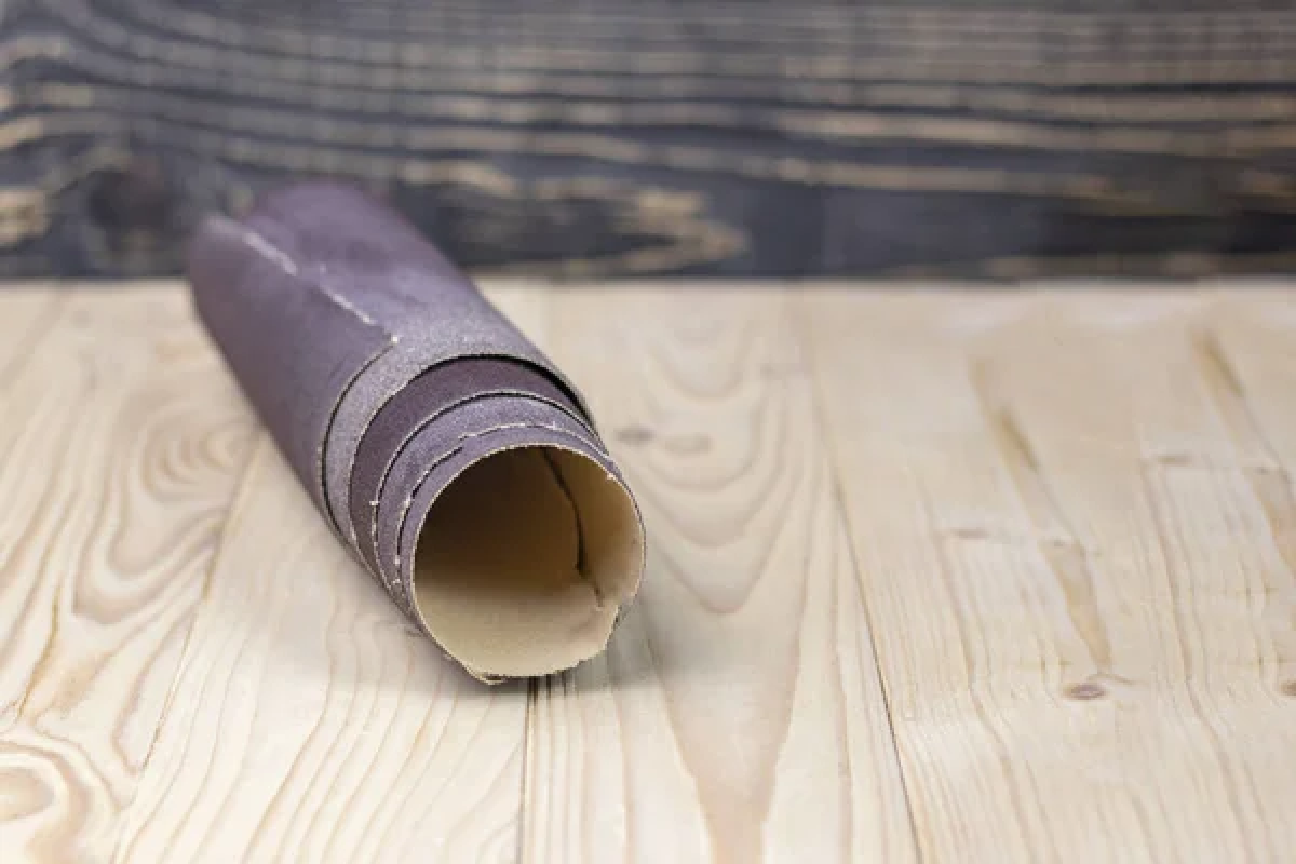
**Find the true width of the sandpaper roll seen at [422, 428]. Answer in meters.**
0.063

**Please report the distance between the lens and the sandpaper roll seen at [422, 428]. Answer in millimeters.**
675

